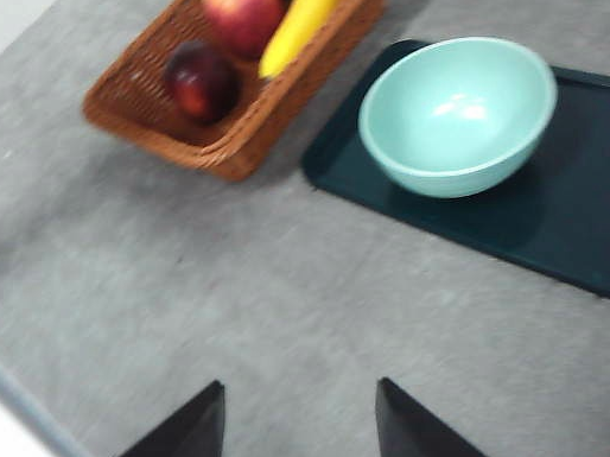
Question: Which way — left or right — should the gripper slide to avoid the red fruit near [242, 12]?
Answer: Right.

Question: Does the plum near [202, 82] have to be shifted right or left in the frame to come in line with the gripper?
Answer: Right.

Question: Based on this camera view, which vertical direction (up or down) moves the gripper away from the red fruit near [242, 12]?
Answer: Down.

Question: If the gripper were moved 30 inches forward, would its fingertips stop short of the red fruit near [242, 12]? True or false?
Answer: False.

